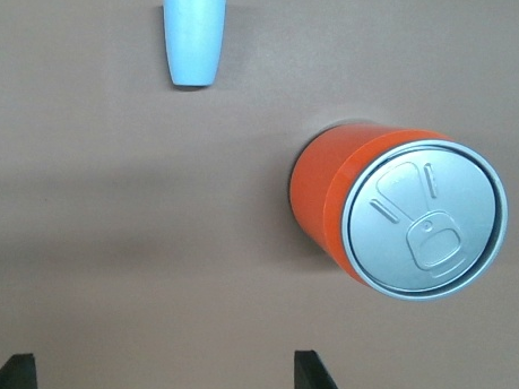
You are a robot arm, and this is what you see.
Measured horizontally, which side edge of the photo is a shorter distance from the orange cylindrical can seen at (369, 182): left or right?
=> Right.
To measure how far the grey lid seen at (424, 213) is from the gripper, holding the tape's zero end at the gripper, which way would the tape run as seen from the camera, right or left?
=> Right.
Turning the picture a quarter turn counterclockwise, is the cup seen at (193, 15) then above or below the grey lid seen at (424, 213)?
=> Below.
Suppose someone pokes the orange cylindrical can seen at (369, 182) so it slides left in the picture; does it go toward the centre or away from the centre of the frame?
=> Toward the centre.
